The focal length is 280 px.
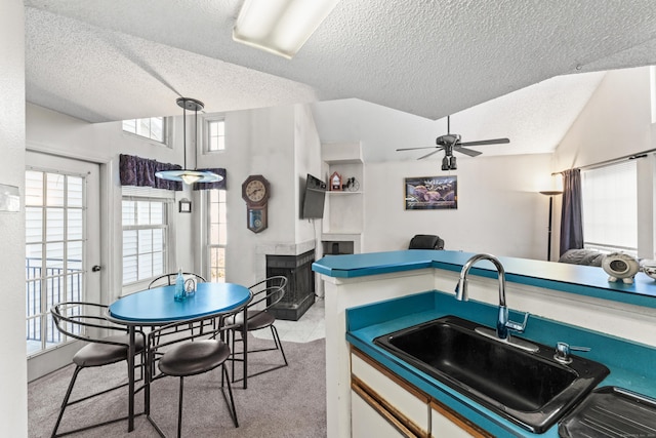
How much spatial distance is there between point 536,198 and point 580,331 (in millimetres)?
5104

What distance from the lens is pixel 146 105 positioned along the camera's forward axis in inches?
97.0

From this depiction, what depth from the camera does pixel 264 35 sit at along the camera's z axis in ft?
4.43

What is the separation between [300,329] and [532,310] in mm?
2891

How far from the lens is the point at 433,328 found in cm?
143

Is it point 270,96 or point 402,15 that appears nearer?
point 402,15

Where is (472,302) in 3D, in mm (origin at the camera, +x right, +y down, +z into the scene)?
(742, 428, 1461)

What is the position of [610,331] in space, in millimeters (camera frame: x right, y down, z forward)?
(1030, 411, 1034)

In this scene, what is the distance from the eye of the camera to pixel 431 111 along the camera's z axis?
2.43m

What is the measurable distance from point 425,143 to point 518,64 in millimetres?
3716

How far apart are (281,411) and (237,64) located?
7.92ft

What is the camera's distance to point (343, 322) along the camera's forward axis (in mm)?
1407

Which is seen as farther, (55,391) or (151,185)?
(151,185)

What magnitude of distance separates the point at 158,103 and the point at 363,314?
2409 mm

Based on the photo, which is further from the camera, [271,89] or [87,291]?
[87,291]

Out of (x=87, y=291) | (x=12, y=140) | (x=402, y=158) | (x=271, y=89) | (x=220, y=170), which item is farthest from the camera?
(x=402, y=158)

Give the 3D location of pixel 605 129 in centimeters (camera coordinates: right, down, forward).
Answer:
(386, -124, 394)

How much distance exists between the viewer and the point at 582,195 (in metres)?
4.55

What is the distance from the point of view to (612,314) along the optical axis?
1.03m

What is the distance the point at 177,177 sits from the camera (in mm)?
2605

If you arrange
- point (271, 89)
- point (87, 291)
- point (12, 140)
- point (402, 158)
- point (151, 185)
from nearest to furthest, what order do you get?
point (12, 140) → point (271, 89) → point (87, 291) → point (151, 185) → point (402, 158)

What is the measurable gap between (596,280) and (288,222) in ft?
11.2

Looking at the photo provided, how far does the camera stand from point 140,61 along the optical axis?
1792 millimetres
